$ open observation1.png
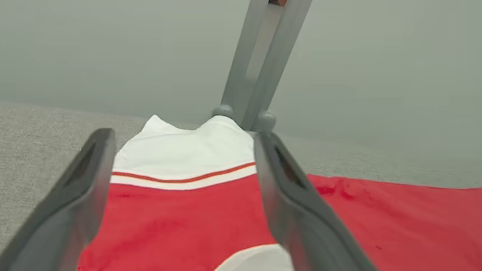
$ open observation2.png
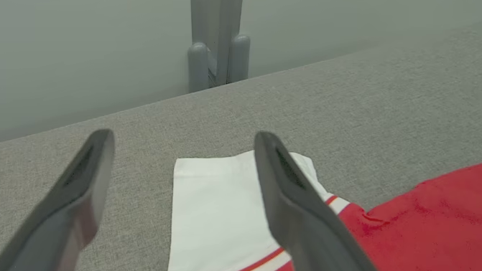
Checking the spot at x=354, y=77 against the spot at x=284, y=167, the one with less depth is the spot at x=284, y=167.
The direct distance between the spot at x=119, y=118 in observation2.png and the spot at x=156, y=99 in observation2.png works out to 0.350 meters.
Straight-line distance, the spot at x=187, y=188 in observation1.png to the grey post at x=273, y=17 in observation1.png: 0.431 meters.
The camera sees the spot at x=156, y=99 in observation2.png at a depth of 0.715 meters.
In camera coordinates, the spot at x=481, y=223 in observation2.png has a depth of 0.309 meters.
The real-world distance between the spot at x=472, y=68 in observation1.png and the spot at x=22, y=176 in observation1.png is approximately 0.824 meters.
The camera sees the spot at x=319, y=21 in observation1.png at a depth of 0.622 meters.
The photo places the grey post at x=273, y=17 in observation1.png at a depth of 0.609 meters.
